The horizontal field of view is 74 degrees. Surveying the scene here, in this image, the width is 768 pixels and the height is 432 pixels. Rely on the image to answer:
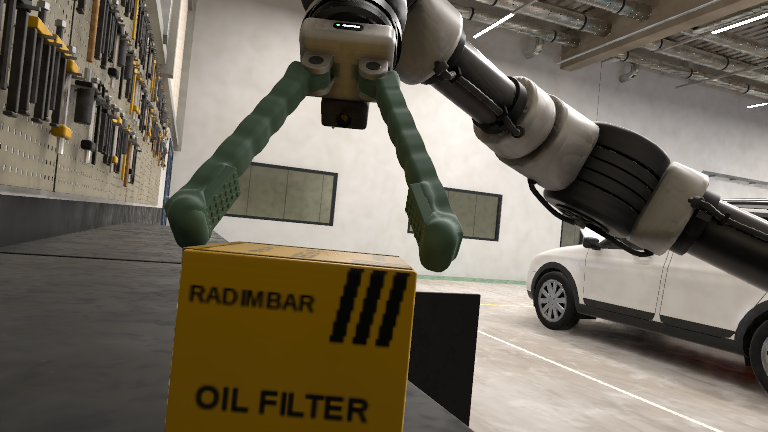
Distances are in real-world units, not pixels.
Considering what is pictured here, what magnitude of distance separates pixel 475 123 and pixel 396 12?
0.190 metres

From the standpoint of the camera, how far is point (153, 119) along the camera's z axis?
3.805m

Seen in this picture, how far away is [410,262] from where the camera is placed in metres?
12.084

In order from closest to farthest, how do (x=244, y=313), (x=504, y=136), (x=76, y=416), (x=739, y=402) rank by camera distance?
(x=244, y=313) → (x=76, y=416) → (x=504, y=136) → (x=739, y=402)

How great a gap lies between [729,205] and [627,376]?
4193mm

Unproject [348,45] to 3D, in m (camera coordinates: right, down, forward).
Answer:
(-0.022, -0.104, 0.314)

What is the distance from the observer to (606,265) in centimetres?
534.8

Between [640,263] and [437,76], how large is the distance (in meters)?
5.161

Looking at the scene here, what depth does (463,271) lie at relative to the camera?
495.84 inches

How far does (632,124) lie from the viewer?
14.486m

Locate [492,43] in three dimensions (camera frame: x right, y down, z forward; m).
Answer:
(2.708, -4.306, 12.819)

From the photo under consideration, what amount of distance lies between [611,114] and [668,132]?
2.180 m

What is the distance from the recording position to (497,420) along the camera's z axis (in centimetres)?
286.1

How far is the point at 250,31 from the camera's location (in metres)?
10.721

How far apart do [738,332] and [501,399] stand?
2.181 meters

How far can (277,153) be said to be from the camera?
1094.8 centimetres

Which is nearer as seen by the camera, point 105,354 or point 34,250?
point 105,354

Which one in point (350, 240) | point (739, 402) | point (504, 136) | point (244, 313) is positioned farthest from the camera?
point (350, 240)

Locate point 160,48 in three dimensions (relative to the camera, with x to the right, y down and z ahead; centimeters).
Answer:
(-164.7, -123.4, 378.4)

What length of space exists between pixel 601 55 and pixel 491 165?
3.665 m

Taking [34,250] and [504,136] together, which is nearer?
[504,136]

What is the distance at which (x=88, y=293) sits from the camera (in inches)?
24.96

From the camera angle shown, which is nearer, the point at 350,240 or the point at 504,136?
the point at 504,136
